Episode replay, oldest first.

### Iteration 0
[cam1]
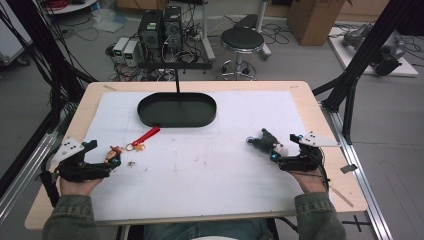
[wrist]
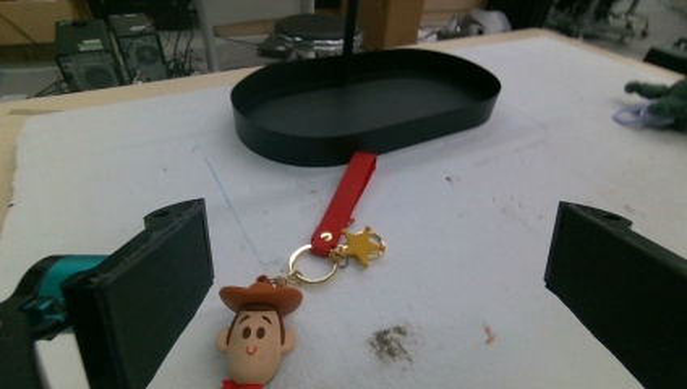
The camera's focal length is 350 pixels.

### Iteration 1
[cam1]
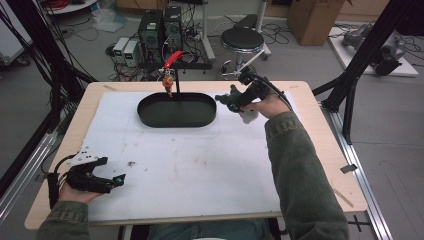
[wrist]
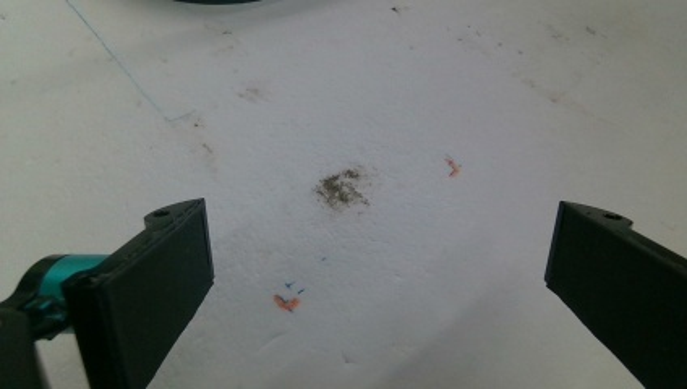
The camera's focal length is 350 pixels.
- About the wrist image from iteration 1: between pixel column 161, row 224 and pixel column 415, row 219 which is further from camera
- Pixel column 415, row 219
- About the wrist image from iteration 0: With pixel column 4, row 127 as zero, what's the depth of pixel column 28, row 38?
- ~1.319 m
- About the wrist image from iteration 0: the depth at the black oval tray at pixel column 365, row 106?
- ~0.382 m
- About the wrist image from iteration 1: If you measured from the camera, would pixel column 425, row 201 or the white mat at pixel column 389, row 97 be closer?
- Pixel column 425, row 201
